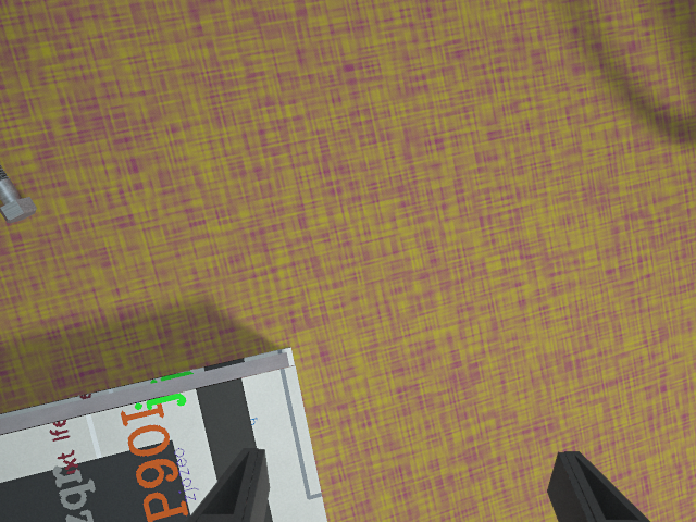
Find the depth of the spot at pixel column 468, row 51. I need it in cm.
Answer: 19.4 centimetres from the camera.
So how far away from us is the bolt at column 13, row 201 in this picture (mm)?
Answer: Somewhere near 162 millimetres.
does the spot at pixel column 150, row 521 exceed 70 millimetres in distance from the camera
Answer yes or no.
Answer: yes
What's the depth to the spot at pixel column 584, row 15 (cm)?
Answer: Roughly 20.2 centimetres.
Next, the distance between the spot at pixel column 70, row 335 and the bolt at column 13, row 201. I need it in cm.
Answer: Straight line: 5.0 centimetres.
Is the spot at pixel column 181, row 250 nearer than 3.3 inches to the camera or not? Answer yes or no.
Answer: no
